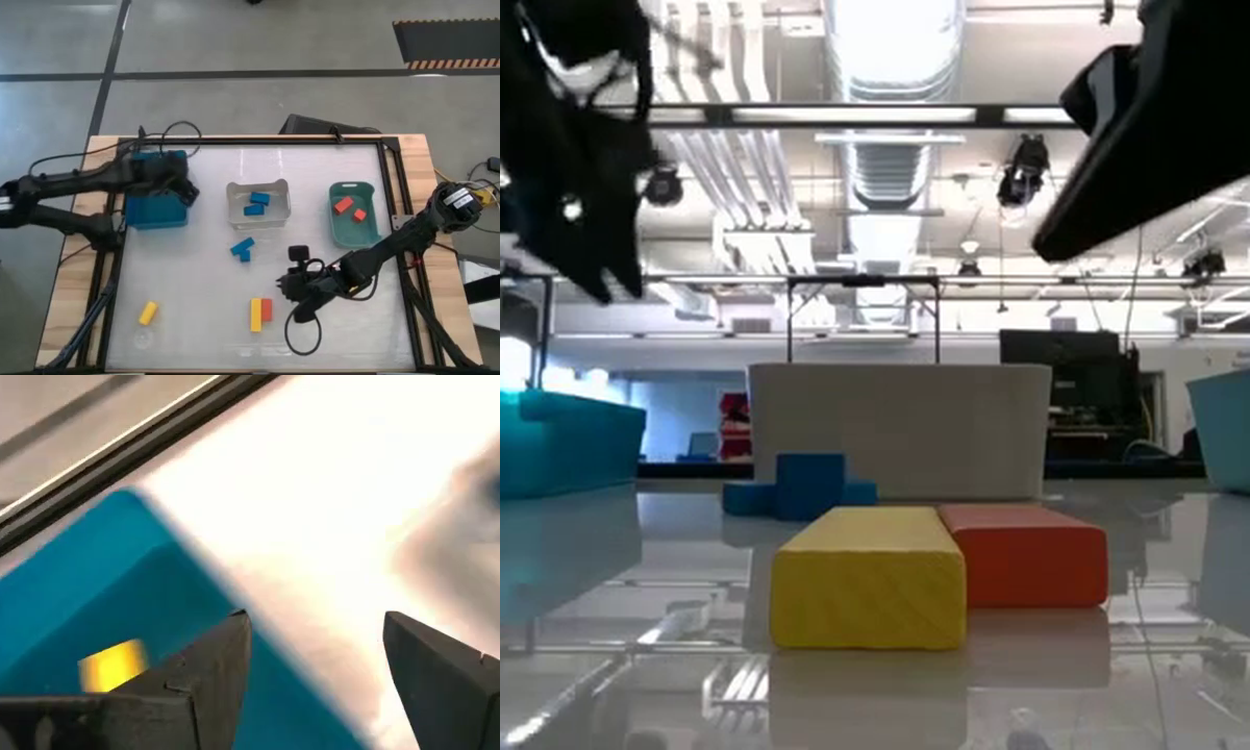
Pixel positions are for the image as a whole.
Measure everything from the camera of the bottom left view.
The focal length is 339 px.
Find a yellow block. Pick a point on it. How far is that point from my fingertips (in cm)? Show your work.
Where the fingertips would meet: at (319, 625), depth ≈ 11.0 cm
Yellow block: at (114, 665), depth ≈ 24.5 cm
Ahead = object depth - fingertip depth = 24.5 - 11.0 = 13.5 cm
Right of the fingertips ≈ -13.7 cm
Down from the fingertips ≈ 5.3 cm
Total distance = sqrt(ahead^2 + right^2 + down^2) = sqrt(13.5^2 + (-13.7)^2 + 5.3^2) = 20.0 cm
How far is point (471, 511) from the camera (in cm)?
28.6
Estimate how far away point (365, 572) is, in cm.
27.5
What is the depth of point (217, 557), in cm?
28.1
